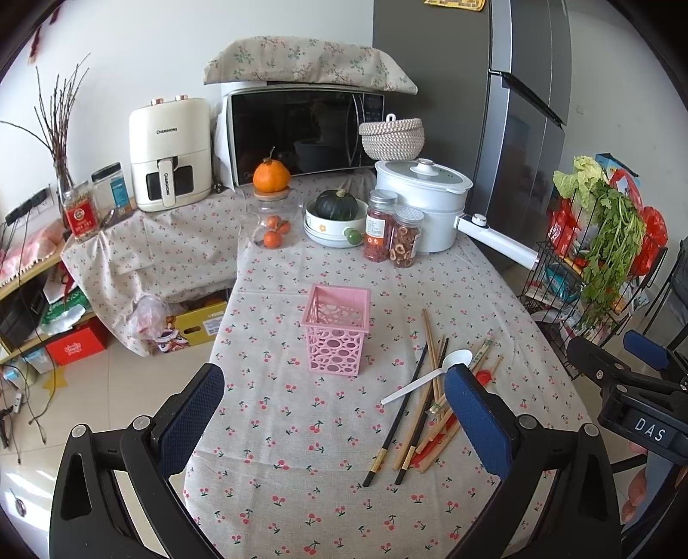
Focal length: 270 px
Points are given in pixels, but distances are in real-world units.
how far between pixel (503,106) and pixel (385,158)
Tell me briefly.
The straight-line distance between pixel (503,106) and pixel (385,158) is 15.7 in.

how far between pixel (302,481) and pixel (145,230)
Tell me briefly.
The straight-line distance between pixel (302,481) and pixel (145,230) is 26.1 in.

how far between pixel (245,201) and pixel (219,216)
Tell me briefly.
The straight-line distance between pixel (245,201) and pixel (219,216) is 3.3 in.

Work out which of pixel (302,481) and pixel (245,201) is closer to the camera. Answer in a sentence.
In the depth comparison of pixel (302,481) and pixel (245,201), the closer one is pixel (302,481).

